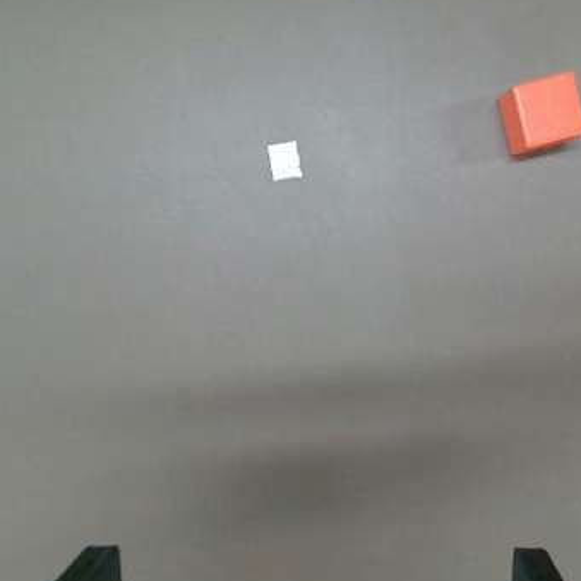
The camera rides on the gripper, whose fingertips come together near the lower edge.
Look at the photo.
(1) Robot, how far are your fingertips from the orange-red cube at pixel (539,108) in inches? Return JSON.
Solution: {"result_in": 17.2}
